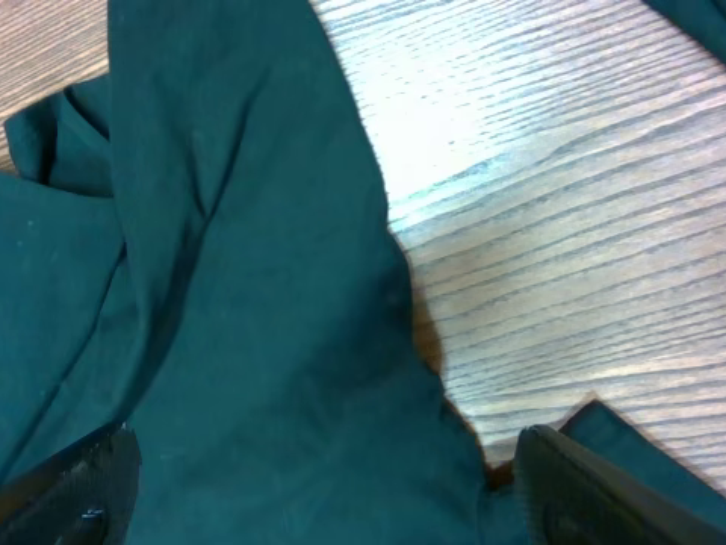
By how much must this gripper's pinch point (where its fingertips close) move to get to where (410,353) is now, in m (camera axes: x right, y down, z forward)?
(0.033, 0.009, 0.175)

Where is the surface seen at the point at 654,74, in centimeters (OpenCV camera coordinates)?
(13.4, -9.1, 23.6)

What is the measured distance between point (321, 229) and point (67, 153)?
0.164 meters

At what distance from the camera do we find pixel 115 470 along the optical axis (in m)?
0.083

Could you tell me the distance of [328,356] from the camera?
276 millimetres

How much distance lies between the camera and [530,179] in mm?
250

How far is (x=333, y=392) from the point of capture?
279mm

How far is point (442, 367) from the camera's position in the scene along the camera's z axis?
270mm

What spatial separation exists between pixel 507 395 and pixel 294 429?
0.397 feet

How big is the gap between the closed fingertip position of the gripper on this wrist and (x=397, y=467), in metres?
0.201

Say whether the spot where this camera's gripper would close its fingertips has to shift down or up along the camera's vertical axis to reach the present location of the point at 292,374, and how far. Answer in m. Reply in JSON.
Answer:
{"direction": "down", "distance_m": 0.024}

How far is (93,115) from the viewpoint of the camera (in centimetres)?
27.7

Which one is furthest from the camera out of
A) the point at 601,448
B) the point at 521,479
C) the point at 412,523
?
the point at 412,523

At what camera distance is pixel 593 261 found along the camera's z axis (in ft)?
0.823

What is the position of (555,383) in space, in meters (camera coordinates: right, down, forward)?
(0.099, 0.058, 0.262)

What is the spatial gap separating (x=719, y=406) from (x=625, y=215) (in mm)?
105

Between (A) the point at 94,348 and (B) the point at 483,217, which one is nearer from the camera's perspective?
(B) the point at 483,217

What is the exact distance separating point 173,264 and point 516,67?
0.210 meters

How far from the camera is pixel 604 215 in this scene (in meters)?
0.247

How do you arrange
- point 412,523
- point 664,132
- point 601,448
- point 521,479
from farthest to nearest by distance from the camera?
1. point 412,523
2. point 601,448
3. point 664,132
4. point 521,479

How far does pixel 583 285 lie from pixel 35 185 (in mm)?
320

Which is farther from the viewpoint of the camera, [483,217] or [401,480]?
[401,480]

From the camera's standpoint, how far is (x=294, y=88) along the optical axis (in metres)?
0.257

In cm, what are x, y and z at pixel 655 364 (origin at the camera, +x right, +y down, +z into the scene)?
(14.4, 4.5, 25.4)

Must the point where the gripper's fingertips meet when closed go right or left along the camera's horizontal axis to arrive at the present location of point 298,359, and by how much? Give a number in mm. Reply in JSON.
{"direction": "left", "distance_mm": 30}

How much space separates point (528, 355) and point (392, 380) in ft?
0.238

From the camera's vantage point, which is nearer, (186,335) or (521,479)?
(521,479)
